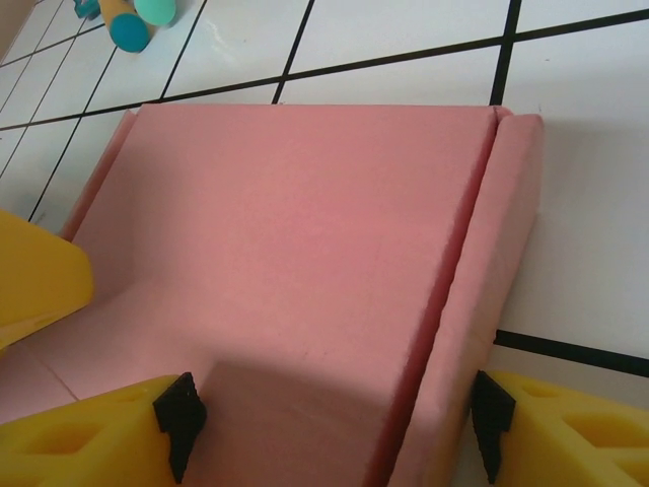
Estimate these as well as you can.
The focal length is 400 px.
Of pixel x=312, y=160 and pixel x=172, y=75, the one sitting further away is pixel x=172, y=75.
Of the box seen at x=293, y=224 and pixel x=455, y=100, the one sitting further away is pixel x=455, y=100.
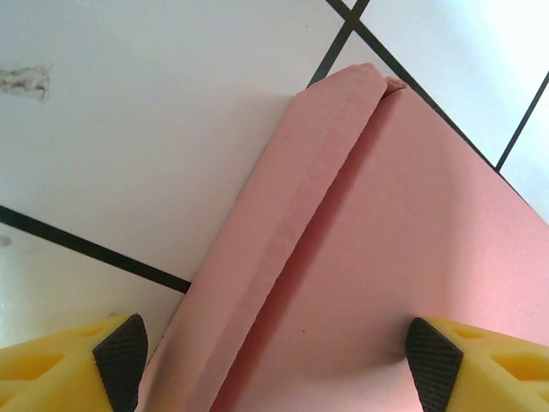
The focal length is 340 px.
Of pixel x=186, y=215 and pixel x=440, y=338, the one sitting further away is pixel x=186, y=215.
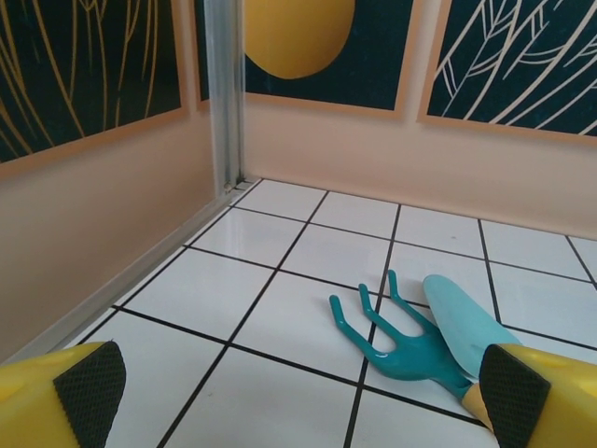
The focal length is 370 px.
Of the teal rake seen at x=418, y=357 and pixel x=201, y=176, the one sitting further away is pixel x=201, y=176.
